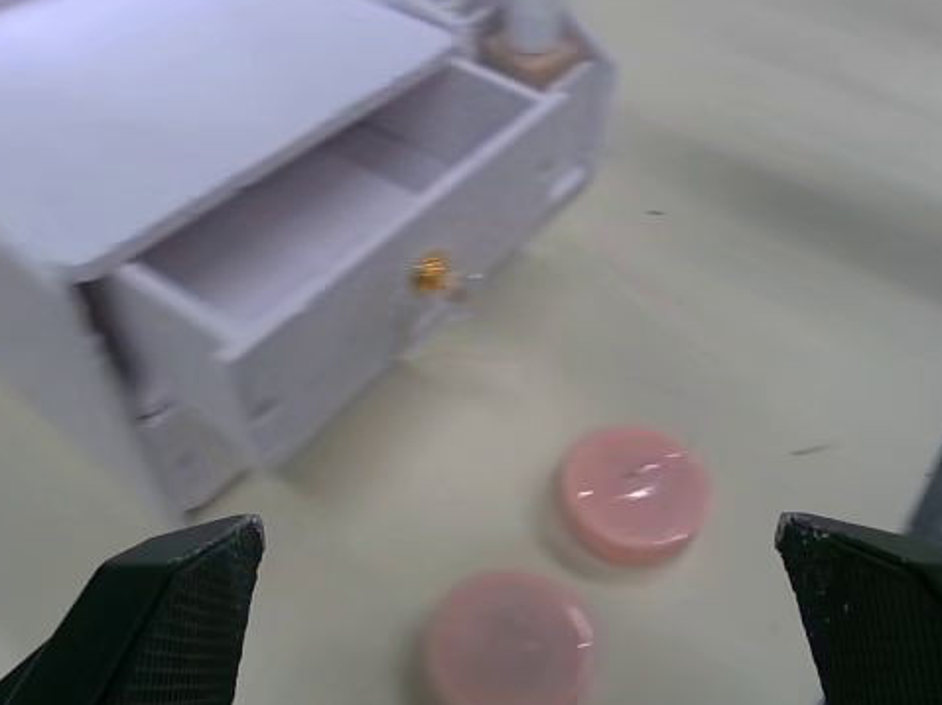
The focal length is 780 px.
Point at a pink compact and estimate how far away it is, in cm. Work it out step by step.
Pixel: (511, 635)
Edges: (424, 656), (590, 656)
Size in pixels = 590 − 424 = 166 px
Physical size ≈ 5.1 cm
Distance = focal length × physical size / size in pixels = 780 × 5.1 / 166 = 24.0 cm
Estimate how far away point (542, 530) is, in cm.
27.2
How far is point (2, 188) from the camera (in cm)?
19.2
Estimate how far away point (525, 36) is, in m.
0.318
